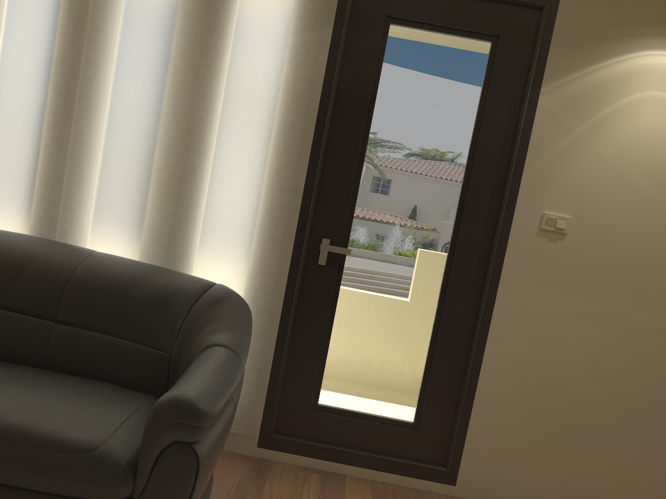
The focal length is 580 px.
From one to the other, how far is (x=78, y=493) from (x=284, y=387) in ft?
3.94

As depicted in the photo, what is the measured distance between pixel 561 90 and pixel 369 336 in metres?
1.49

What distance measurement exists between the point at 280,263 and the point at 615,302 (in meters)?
1.62

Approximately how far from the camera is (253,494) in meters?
2.54

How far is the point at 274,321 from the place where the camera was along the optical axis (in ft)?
9.24

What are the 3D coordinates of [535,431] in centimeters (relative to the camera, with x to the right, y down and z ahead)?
(100, 89, 284)

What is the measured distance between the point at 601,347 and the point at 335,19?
2021 mm

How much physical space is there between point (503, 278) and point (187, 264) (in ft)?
5.02

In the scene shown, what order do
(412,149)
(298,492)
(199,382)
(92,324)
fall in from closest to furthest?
(199,382) < (92,324) < (298,492) < (412,149)

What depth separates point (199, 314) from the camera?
247 centimetres

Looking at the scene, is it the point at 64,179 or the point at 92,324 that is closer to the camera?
the point at 92,324

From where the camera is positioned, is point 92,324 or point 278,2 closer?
point 92,324

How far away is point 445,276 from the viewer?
111 inches

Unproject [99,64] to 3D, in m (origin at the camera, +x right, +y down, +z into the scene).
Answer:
(-1.11, -0.88, 2.75)

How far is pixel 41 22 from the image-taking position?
8.99 feet

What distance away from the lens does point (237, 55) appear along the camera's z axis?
272cm

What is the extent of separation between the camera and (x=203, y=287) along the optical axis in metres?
2.57

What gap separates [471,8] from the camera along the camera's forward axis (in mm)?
2704

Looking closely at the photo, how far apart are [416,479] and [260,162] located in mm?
1745

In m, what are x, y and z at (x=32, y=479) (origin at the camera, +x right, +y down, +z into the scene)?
(-0.95, 0.73, 1.82)

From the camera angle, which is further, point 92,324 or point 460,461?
point 460,461

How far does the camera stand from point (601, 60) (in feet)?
8.79

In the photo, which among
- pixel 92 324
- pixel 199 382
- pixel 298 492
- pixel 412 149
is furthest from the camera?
pixel 412 149
